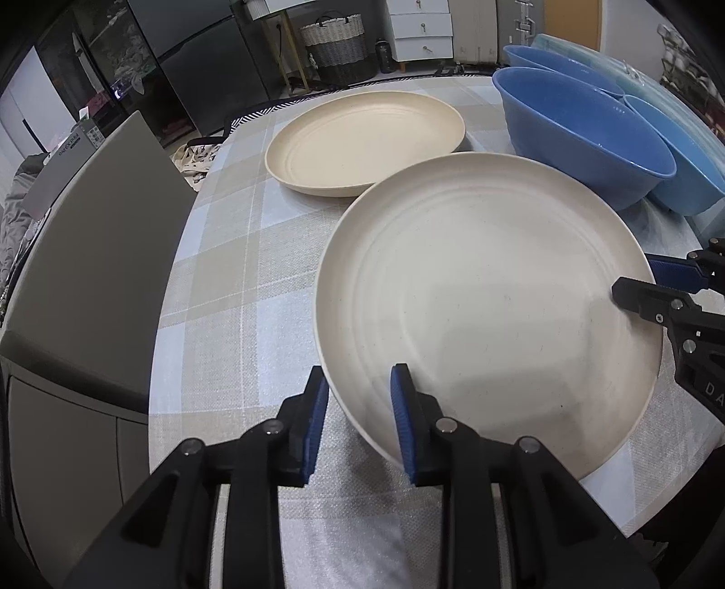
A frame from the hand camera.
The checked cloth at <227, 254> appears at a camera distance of 22 centimetres.
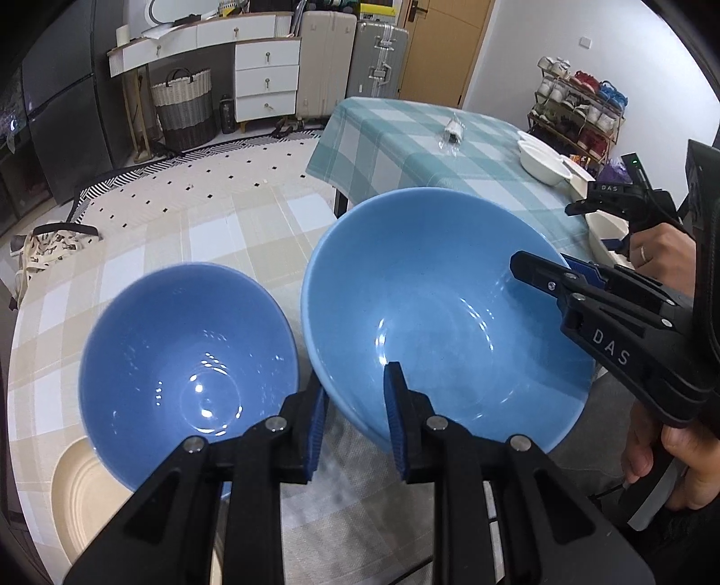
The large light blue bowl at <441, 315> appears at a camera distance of 20 centimetres.
